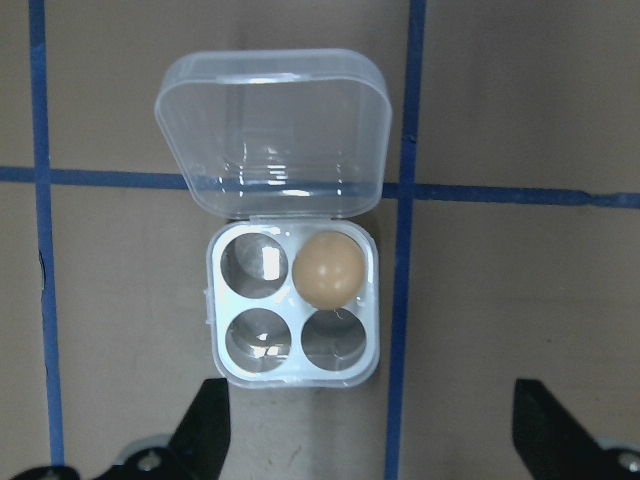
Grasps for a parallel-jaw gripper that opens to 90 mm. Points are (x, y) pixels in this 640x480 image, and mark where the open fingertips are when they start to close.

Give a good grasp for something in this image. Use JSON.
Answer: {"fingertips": [[251, 27], [265, 126]]}

